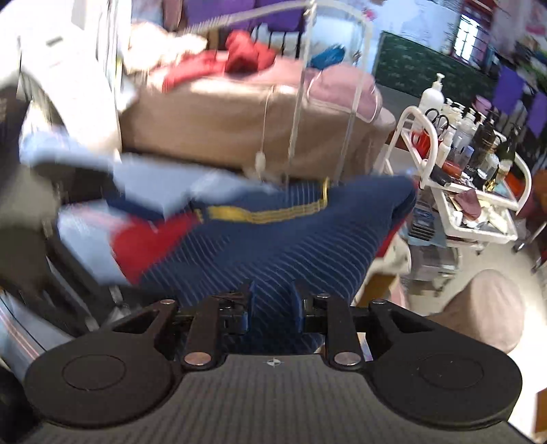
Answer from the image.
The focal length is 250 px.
**What is the Euclidean distance between the surface at (426, 153) and the surface at (458, 92)? (Unit: centimeters)**
~245.9 centimeters

**how far apart the surface at (144, 135) and the surface at (176, 139)
(Unit: centimeters)**
~25.0 centimeters

**Which is closer: the surface at (479, 215), the surface at (458, 92)?**
the surface at (479, 215)

**Judging by depth only, is the surface at (426, 153) nearer to the viewer than the surface at (101, 363)? Yes or no?**
no

**depth from camera for the surface at (176, 139)
(Unit: centimeters)**
~125.6 centimeters

**What is the depth value of the surface at (144, 135)? (Unit: centimeters)**
~128.8 centimeters

